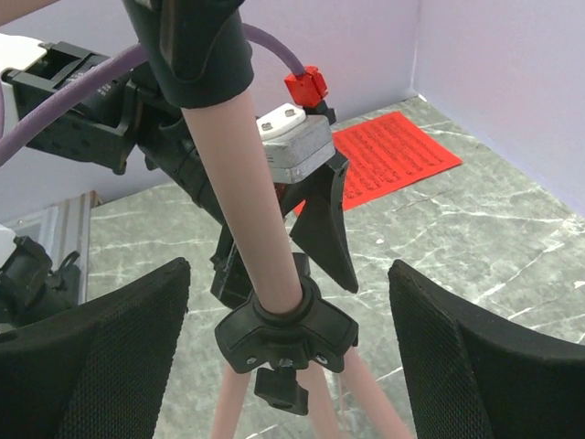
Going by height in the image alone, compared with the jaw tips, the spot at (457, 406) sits lower.
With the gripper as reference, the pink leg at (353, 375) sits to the right.
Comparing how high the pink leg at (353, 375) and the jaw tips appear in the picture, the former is lower.
